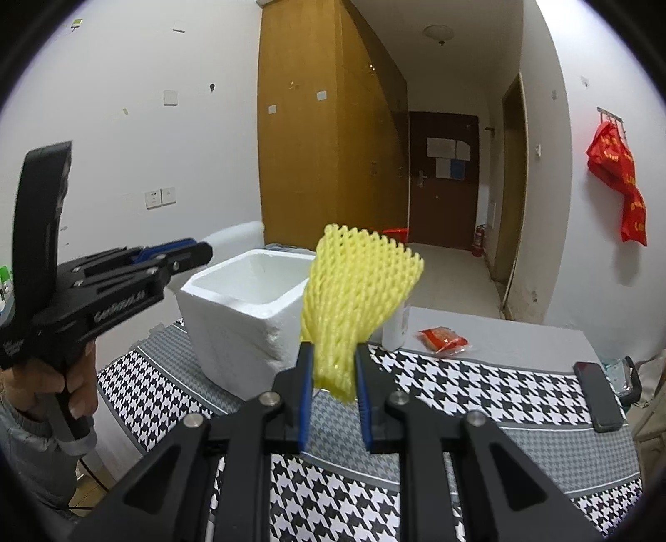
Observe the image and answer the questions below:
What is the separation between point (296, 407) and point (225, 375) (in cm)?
27.9

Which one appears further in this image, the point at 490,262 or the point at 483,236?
the point at 483,236

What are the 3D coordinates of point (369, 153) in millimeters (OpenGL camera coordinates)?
(277, 1013, -1794)

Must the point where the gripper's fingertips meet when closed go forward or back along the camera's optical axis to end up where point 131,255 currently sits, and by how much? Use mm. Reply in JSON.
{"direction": "forward", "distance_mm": 27}

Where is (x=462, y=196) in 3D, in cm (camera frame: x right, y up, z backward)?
(188.0, 127.5, -322.3)

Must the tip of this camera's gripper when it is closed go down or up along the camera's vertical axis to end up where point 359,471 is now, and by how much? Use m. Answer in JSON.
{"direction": "down", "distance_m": 0.168}

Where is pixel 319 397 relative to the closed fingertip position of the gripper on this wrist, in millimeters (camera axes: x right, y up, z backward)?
(-21, -121, -202)

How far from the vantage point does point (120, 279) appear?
105 millimetres

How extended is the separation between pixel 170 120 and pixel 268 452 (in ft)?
4.693

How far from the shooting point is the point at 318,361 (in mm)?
120

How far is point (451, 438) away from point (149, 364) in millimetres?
504

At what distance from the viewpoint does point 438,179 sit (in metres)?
3.290

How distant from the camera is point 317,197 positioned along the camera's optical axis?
1.486 meters

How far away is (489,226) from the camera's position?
2.887 metres

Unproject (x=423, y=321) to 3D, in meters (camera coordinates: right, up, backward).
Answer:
(0.185, -0.076, -0.496)

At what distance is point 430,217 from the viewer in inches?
140.29

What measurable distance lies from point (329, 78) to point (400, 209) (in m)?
2.179

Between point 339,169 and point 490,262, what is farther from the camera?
point 490,262

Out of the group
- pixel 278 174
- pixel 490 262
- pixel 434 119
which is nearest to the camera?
pixel 278 174

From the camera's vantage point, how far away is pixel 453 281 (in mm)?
2499

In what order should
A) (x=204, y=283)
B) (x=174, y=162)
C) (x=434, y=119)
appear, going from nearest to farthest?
(x=204, y=283) → (x=174, y=162) → (x=434, y=119)

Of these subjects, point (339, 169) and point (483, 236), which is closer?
point (339, 169)

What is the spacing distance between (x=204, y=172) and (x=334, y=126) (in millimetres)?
775

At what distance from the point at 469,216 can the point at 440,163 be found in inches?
34.50

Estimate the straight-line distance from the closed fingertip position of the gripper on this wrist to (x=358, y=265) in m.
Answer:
0.052

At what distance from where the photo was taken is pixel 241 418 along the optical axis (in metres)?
0.067

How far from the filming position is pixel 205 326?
0.911 ft
